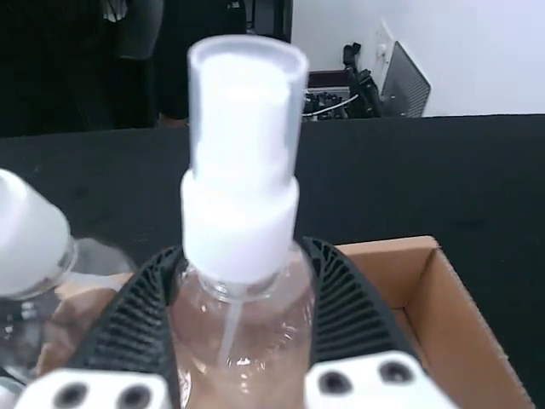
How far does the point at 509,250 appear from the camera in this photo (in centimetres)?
21.4

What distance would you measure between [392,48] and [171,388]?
1.284m

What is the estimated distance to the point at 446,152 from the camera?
269 millimetres

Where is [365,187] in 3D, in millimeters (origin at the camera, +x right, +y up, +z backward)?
(63, 8, -248)

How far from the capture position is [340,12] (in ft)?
4.987

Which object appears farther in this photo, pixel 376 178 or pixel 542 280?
pixel 376 178

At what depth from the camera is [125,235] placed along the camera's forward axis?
0.220 meters

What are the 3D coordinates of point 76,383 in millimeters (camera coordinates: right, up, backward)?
(-37, -35, -75)

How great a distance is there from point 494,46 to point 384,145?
60.1 centimetres

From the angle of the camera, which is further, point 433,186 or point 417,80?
point 417,80

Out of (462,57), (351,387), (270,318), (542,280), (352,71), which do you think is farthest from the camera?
(352,71)

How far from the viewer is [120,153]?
267 millimetres

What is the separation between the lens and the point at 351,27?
5.037ft

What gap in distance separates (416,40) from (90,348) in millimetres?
1125

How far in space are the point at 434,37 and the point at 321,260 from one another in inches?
38.71

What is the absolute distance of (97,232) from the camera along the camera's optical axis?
223 millimetres

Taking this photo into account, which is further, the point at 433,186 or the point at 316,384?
the point at 433,186

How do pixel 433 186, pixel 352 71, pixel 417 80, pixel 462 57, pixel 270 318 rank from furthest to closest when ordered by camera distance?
pixel 352 71 → pixel 417 80 → pixel 462 57 → pixel 433 186 → pixel 270 318

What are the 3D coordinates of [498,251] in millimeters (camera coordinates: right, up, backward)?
(127, -29, -214)

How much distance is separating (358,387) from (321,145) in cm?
21.4

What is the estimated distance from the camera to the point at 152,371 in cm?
8.4

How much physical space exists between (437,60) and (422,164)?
0.797m

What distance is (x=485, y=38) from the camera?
2.402 feet
